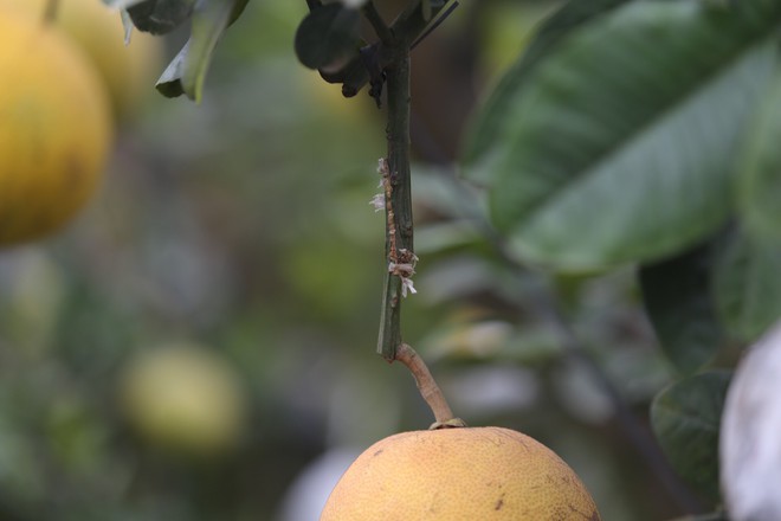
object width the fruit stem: 0.7 centimeters
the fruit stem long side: 4.0 centimeters
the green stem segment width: 0.9 centimeters
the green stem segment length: 12.3 centimeters
